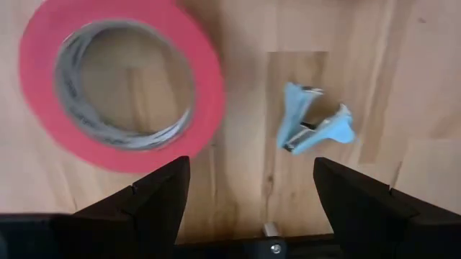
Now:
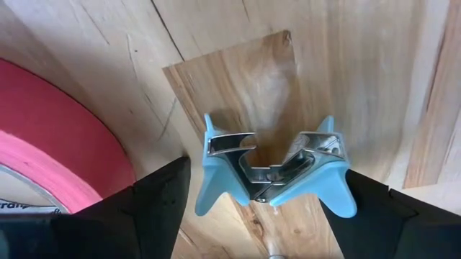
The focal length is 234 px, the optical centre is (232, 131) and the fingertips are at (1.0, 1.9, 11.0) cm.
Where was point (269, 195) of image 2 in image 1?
[300, 140]
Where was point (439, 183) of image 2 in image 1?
[375, 162]
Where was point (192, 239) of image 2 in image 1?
[218, 190]
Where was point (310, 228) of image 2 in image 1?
[301, 193]
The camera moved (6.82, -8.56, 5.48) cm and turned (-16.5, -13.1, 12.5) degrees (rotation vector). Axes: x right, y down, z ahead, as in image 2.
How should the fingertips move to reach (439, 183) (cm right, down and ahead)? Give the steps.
Match in image 1: (375, 162)
Lens distortion: small
Without the rotation = (375, 162) rotated by (16.5, 13.1, -12.5) degrees = (464, 48)
Parallax in y = 48 - 183 = -135 px
Pixels from centre = 48 - 131 = -83 px
Depth = (focal length · move down - pixels from centre · move ahead) / parallax = (234 · (-8.56) - (-83) · 5.48) / (-135) = (-2003.04 - (-454.84)) / (-135) = -1548.2 / (-135) = 11.5 cm
Right of the camera = (x - centre x) · depth / focal length = (439 - 232) · 11.5 / 234 = 10.2 cm
Down from the camera = (y - centre y) · depth / focal length = (183 - 131) · 11.5 / 234 = 2.6 cm
Offset = (right, down, depth) - fingertips = (10.2, 2.6, 11.5) - (1.0, 1.9, 11.0) = (9.2, 0.7, 0.5) cm
Between the fingers? no
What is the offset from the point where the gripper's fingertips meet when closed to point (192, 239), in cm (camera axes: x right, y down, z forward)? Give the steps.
Match in image 1: (218, 190)
Lens distortion: small
Without the rotation = (218, 190) rotated by (16.5, 13.1, -12.5) degrees = (277, 118)
Parallax in y = 118 - 239 = -121 px
Pixels from centre = 118 - 131 = -13 px
Depth = (focal length · move down - pixels from centre · move ahead) / parallax = (234 · (-8.56) - (-13) · 5.48) / (-121) = (-2003.04 - (-71.24)) / (-121) = -1931.8 / (-121) = 16.0 cm
Right of the camera = (x - centre x) · depth / focal length = (192 - 232) · 16.0 / 234 = -2.7 cm
Down from the camera = (y - centre y) · depth / focal length = (239 - 131) · 16.0 / 234 = 7.4 cm
Offset = (right, down, depth) - fingertips = (-2.7, 7.4, 16.0) - (1.0, 1.9, 11.0) = (-3.7, 5.5, 5.0) cm
Between the fingers? no
